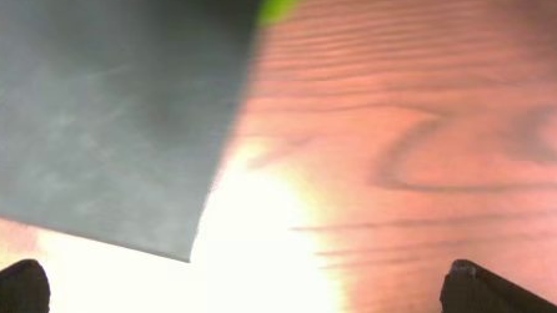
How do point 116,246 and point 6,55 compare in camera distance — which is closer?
point 6,55

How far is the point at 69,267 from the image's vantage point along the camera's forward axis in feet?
0.84

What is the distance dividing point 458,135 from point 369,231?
85 millimetres

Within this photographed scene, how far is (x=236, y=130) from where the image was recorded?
249 mm

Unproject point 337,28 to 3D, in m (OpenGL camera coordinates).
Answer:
(0.035, 0.077, -0.244)

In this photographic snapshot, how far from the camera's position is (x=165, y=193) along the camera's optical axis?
0.25 metres

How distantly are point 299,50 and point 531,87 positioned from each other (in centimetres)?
15.2

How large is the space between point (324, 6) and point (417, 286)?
0.20 meters

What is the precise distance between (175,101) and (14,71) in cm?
9.5

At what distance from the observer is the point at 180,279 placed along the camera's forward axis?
0.27 metres

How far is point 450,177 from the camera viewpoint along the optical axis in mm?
277

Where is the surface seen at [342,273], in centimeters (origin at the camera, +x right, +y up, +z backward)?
(4.3, -8.0, -28.3)

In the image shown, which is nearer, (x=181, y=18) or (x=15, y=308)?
(x=15, y=308)

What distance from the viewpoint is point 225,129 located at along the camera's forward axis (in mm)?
248

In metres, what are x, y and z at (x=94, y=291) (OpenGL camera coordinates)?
(-0.122, -0.090, -0.261)

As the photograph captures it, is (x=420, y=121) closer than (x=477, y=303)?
No

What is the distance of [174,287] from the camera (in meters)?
0.27

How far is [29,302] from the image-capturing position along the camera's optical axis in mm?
84

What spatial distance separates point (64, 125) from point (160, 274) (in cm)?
11.4

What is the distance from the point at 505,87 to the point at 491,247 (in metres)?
0.11

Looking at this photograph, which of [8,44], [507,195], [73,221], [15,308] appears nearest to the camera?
[15,308]

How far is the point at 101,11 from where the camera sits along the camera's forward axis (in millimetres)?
222

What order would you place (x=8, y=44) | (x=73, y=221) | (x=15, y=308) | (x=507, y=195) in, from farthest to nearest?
(x=507, y=195), (x=73, y=221), (x=8, y=44), (x=15, y=308)
